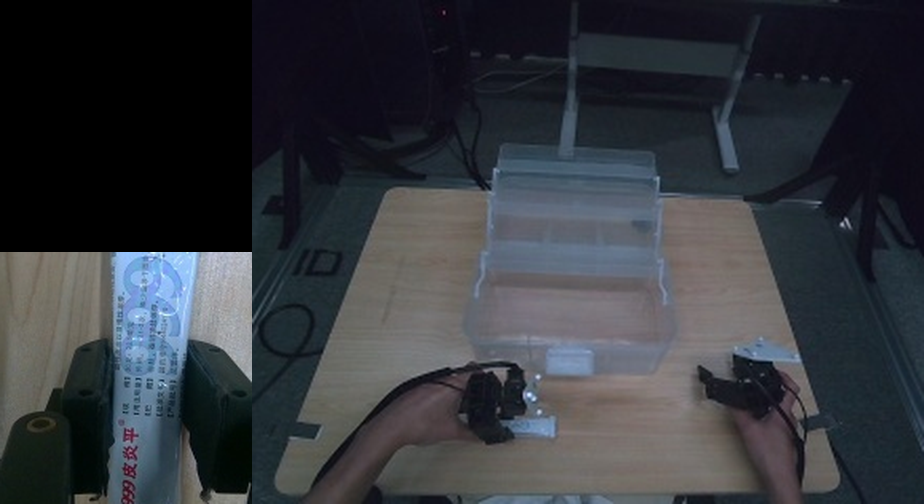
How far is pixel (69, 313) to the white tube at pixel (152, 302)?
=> Roughly 0.03 m.
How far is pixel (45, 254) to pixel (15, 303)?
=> Roughly 0.02 m.
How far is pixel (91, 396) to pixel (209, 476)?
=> Roughly 0.03 m.
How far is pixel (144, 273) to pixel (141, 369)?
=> Roughly 0.02 m.
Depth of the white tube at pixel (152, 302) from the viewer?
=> Roughly 0.08 m.
